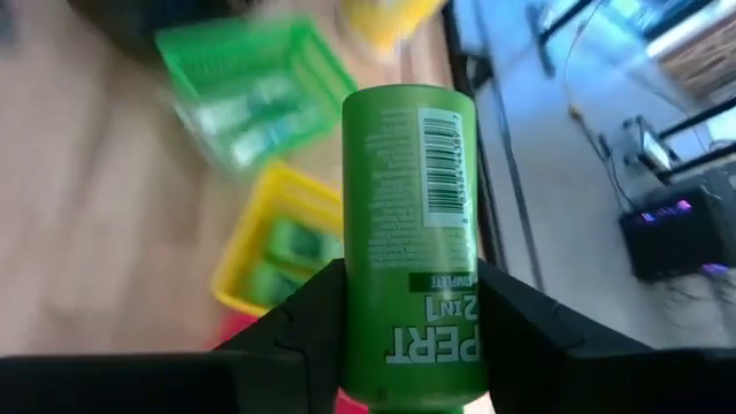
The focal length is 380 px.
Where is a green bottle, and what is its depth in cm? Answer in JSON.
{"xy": [415, 372], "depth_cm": 7.7}
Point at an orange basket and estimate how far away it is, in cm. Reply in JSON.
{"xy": [292, 196], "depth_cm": 29.9}
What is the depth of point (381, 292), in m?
0.08
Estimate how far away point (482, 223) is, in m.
0.47
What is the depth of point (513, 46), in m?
2.77
